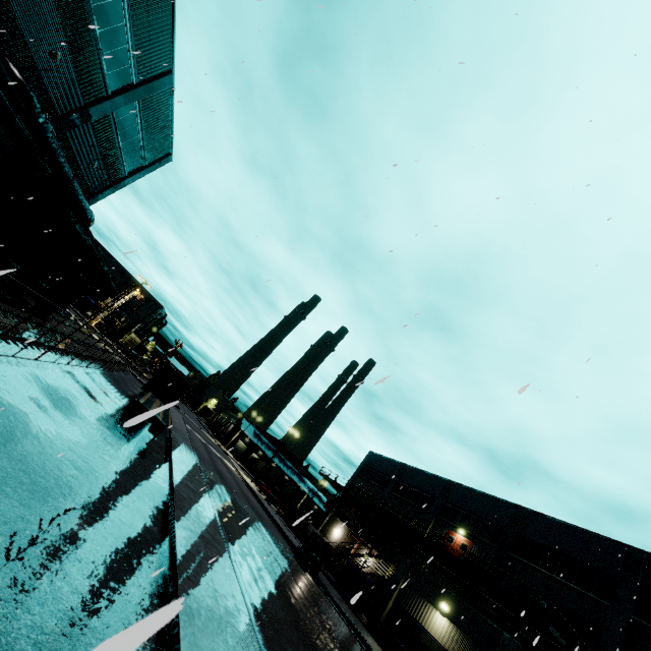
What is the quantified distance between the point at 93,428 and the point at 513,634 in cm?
3010

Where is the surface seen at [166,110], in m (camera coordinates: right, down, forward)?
(-10.81, -14.60, 22.09)

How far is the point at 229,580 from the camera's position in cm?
922

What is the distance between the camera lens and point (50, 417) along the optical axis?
32.6 ft

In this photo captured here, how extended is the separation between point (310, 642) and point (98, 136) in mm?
27359

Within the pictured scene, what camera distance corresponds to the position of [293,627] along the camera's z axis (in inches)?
443

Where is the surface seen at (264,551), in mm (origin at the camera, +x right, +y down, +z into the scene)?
(-3309, 12374, 17797)

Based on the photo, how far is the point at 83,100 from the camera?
16922 millimetres

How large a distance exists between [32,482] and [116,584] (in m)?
2.69

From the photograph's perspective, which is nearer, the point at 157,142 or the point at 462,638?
the point at 462,638

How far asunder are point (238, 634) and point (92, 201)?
2794cm

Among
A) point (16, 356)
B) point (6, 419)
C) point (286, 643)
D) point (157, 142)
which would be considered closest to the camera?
point (6, 419)

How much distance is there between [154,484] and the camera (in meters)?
12.9

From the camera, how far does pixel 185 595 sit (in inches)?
261

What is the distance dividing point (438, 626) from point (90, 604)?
854 inches

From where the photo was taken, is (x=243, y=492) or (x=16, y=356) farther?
(x=243, y=492)

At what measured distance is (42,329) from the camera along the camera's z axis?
718 inches

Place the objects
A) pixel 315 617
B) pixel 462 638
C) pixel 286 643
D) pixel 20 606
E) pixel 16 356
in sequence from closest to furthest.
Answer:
pixel 20 606, pixel 286 643, pixel 16 356, pixel 315 617, pixel 462 638

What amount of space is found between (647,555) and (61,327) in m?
44.9

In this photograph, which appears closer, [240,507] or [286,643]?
[286,643]

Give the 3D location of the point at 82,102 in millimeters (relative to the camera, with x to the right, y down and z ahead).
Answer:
(-12647, -11640, 16969)

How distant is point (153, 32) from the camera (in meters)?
16.6

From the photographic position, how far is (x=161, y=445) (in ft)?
68.7
